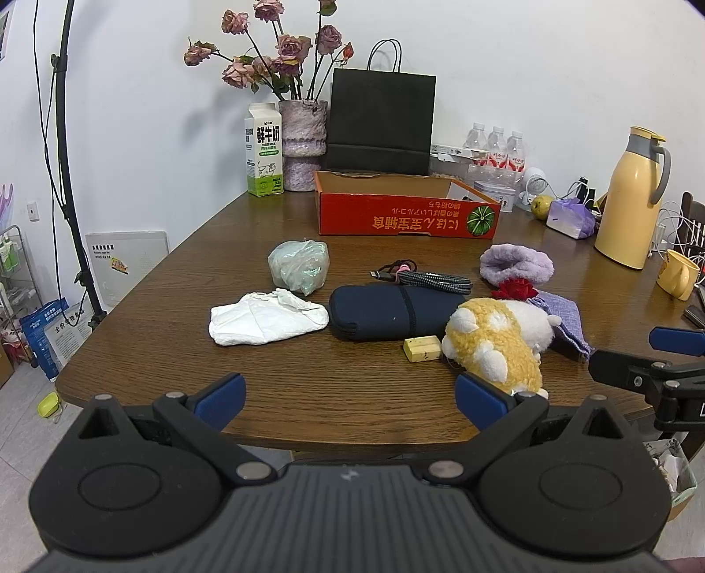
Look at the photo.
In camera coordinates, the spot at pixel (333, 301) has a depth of three hundred fifteen millimetres.
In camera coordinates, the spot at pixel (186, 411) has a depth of eighty-one millimetres.
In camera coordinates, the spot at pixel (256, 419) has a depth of two hundred eighteen millimetres.
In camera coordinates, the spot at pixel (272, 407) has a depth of two hundred twenty-nine millimetres.
